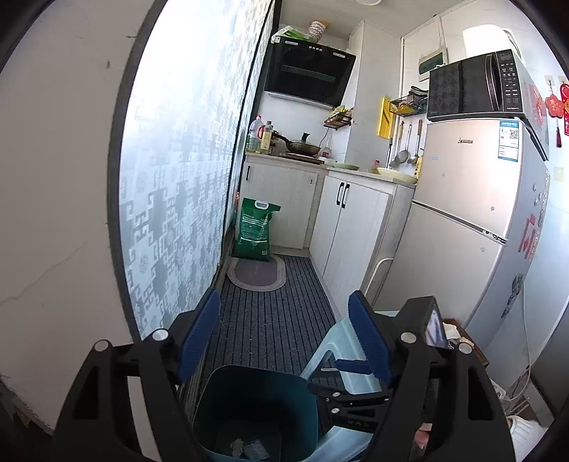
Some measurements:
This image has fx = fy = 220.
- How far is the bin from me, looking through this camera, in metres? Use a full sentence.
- The range from the camera to the bin is 0.437 metres.
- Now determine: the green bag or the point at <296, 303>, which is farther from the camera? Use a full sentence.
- For the green bag versus the point at <296, 303>, the deeper object is the green bag.
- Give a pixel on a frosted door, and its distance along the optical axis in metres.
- <178, 177>, 0.364 metres
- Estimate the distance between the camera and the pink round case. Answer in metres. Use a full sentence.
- I can't answer that: there isn't a pink round case in the photo.
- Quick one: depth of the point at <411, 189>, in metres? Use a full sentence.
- The distance between the lens and the point at <411, 189> is 0.692 metres.
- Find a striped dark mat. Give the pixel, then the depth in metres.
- <277, 319>, 0.988 metres
